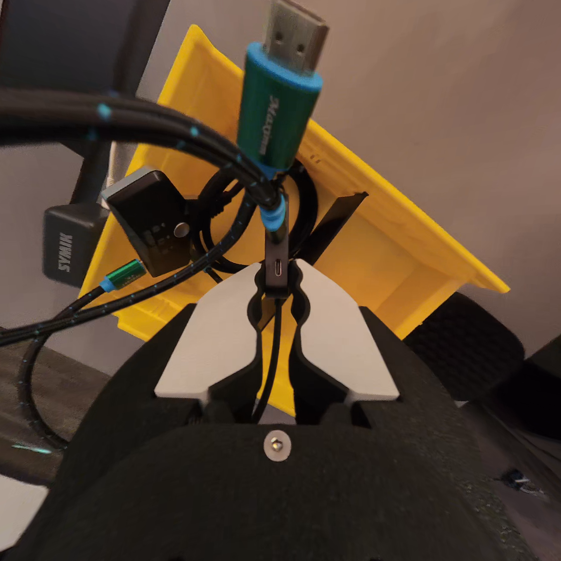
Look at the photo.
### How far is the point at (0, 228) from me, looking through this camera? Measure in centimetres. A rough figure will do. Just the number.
27

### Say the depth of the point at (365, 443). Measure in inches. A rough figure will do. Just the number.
2

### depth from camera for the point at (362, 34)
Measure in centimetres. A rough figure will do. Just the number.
20

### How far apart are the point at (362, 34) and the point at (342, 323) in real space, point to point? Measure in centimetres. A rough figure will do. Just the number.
26

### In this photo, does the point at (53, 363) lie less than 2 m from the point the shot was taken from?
Yep.

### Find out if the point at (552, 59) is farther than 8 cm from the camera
Yep.

